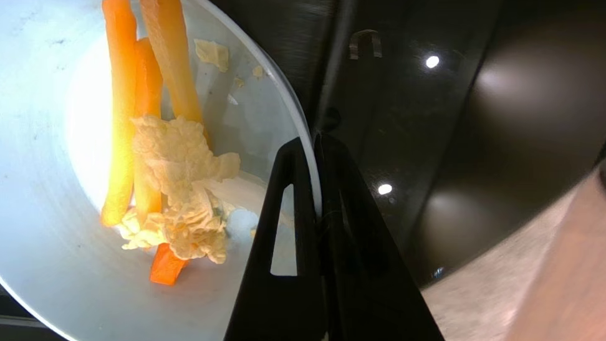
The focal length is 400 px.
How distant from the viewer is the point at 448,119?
0.665 feet

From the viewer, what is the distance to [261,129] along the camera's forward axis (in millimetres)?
146

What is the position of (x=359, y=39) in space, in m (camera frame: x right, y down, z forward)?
(0.025, -0.059, 0.181)

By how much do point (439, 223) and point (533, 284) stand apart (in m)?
0.735

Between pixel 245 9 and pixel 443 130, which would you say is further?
pixel 443 130

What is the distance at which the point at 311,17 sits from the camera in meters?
0.173

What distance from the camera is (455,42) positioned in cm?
19.0

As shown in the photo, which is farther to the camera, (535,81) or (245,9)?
(535,81)

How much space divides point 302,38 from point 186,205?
0.090 meters

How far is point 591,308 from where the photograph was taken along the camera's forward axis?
0.864 metres

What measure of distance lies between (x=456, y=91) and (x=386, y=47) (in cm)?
4.3

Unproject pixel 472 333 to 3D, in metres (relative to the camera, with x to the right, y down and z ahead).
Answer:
(0.341, 0.328, 0.832)

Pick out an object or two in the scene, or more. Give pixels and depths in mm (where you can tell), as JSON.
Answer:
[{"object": "dish", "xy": [17, 188]}, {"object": "scraps", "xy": [159, 144], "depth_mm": 125}]

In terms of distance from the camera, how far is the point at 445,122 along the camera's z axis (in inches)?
7.99

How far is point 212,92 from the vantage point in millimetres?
146

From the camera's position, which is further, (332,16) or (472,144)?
(472,144)

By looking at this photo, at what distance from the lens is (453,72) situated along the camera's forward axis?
7.67 inches

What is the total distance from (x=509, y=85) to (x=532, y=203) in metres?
0.070
